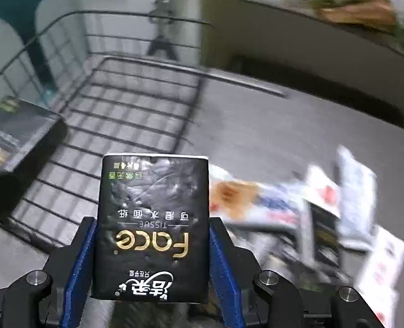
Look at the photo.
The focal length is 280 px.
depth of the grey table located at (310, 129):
37.5 centimeters
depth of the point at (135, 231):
11.1 centimeters
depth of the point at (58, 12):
84.9 centimeters
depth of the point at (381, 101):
86.8 centimeters
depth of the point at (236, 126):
36.9 centimeters
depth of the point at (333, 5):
77.3 centimeters
